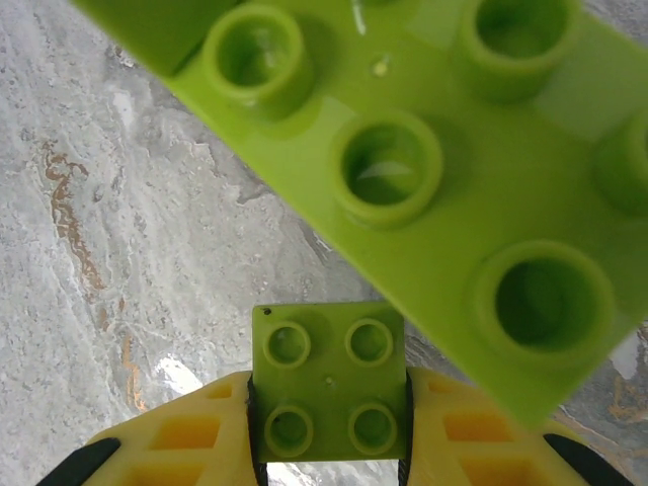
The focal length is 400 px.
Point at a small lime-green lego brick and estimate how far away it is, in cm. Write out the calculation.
Pixel: (329, 375)
Edges: (326, 303), (331, 460)
Size in the image = sqrt((331 - 326)**2 + (460 - 303)**2) = 157 px
Physical size ~ 3.1 cm
Distance = focal length * physical size / size in the image = 400 * 3.1 / 157 = 7.9 cm
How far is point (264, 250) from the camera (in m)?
0.148
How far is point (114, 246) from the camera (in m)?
0.159
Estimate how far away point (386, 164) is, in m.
0.053
